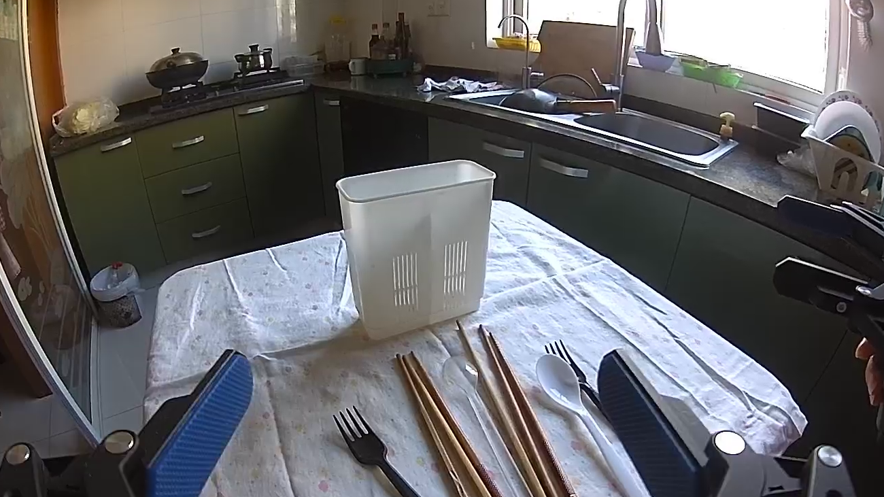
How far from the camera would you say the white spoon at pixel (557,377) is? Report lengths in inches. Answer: Around 14.1 in
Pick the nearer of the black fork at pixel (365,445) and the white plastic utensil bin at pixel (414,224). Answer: The black fork
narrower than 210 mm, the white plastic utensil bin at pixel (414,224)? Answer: Yep
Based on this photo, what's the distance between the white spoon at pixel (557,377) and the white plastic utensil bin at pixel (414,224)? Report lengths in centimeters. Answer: Around 19.3 cm
